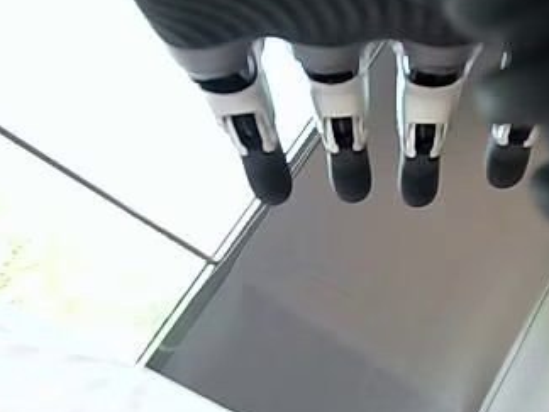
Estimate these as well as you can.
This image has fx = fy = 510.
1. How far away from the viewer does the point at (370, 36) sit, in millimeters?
91
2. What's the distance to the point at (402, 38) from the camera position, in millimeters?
91
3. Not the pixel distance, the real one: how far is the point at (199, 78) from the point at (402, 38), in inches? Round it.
2
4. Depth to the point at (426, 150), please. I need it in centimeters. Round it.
16
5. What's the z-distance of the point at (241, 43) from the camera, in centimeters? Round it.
12
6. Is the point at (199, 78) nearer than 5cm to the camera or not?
No.
